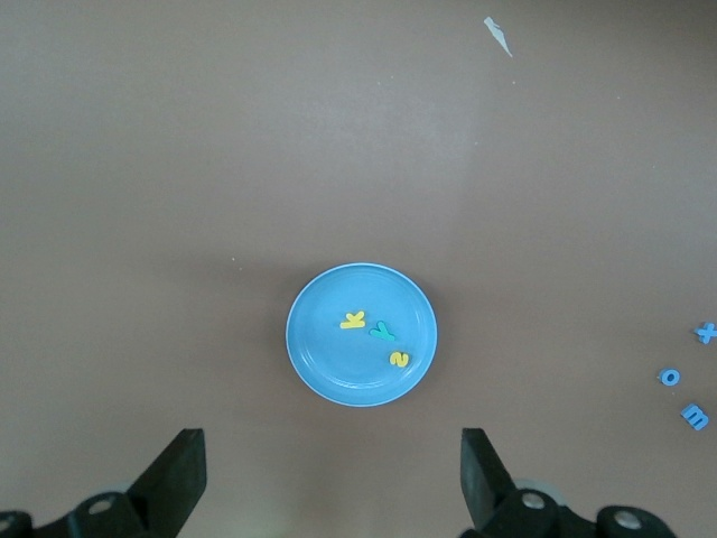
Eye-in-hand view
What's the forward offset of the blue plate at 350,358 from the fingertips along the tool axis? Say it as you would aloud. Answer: Forty-two centimetres
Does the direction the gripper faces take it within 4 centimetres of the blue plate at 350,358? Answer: No
